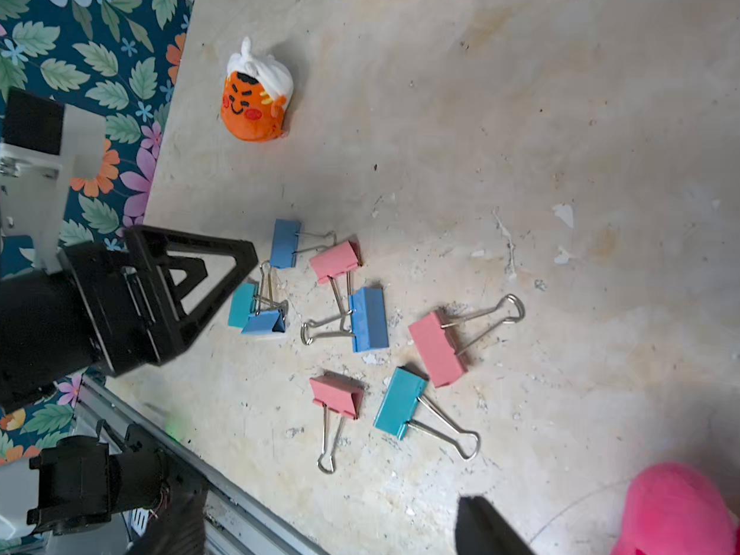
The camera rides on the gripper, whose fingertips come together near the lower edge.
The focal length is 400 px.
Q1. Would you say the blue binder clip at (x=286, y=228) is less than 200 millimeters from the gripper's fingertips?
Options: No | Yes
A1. No

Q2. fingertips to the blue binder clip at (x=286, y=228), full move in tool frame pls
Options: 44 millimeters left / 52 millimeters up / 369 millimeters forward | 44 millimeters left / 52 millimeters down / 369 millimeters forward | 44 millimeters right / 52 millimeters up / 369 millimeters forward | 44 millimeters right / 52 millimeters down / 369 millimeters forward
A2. 44 millimeters left / 52 millimeters down / 369 millimeters forward

